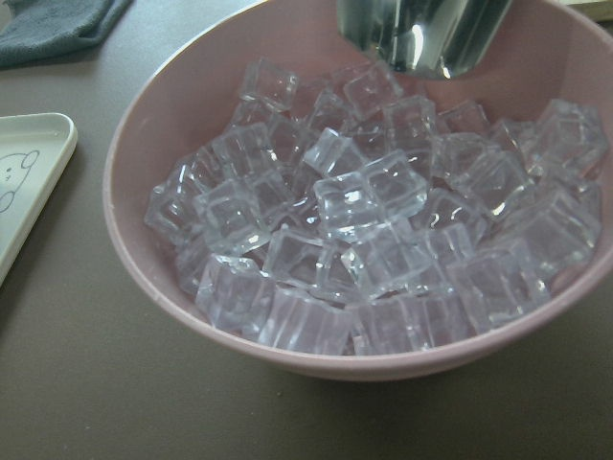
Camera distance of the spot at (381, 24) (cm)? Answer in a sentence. The z-distance from the camera to the spot at (381, 24) is 21.1 centimetres.
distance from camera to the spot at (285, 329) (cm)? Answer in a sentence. Seen from the camera, the spot at (285, 329) lies at a depth of 15.8 centimetres.
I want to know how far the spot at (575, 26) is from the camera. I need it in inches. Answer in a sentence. Looking through the camera, the spot at (575, 26) is about 7.0 inches away.
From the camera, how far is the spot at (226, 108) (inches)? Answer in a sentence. From where the picture was taken, the spot at (226, 108) is about 9.2 inches away.
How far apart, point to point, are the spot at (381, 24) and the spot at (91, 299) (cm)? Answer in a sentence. The vector from the spot at (381, 24) to the spot at (91, 299) has a length of 21.6 centimetres.
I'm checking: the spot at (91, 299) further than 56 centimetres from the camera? no
